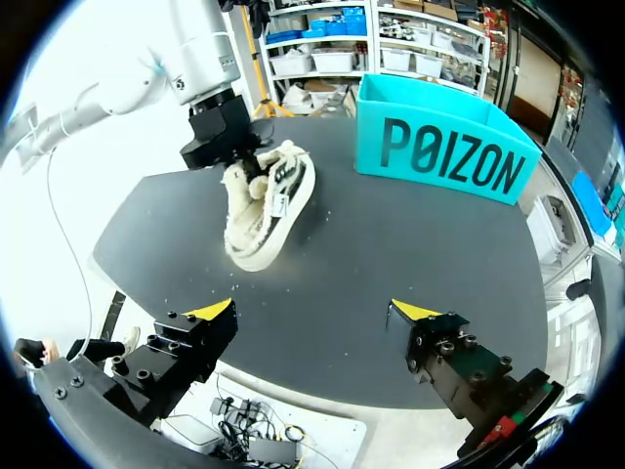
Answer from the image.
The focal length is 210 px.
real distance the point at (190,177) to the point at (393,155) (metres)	0.503
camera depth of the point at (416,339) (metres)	0.072
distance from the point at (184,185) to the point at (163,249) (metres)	0.208
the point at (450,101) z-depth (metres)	0.391
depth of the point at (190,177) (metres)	0.484
